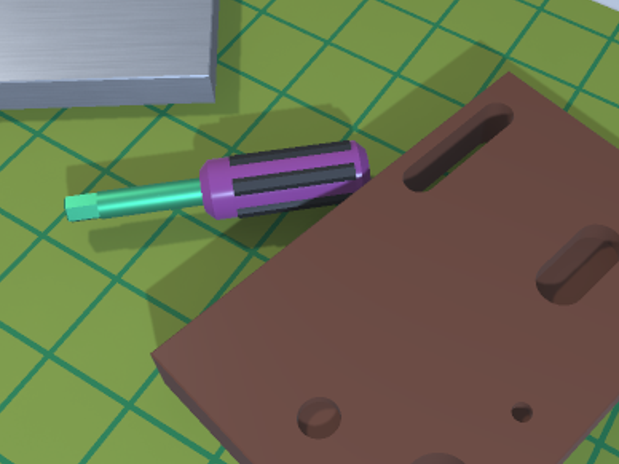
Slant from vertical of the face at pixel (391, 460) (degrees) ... 90
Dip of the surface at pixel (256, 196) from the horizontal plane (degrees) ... 69
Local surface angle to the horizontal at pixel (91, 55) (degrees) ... 0
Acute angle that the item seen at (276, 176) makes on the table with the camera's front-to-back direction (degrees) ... 86
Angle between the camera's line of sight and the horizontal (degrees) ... 57
